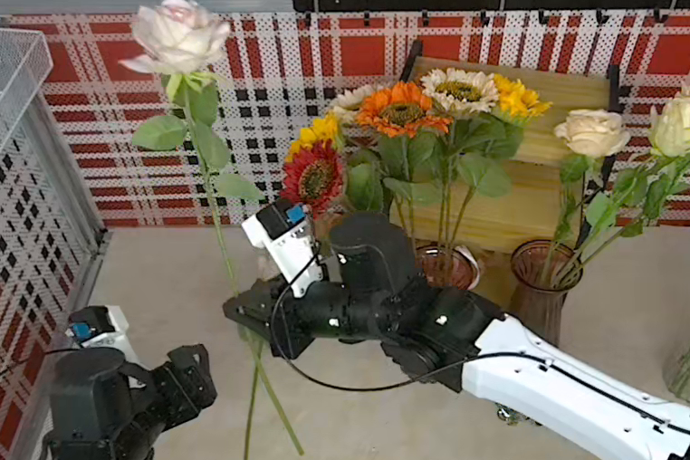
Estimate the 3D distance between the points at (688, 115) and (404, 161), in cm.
31.8
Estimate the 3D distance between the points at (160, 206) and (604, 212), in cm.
84.5
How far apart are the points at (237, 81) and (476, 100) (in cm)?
46.7
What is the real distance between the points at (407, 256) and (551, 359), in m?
0.149
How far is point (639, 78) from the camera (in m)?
1.057
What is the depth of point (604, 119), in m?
0.795
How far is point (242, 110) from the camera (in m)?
1.098
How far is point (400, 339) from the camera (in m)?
0.581
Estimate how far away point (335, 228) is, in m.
0.593
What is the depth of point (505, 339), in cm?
55.5
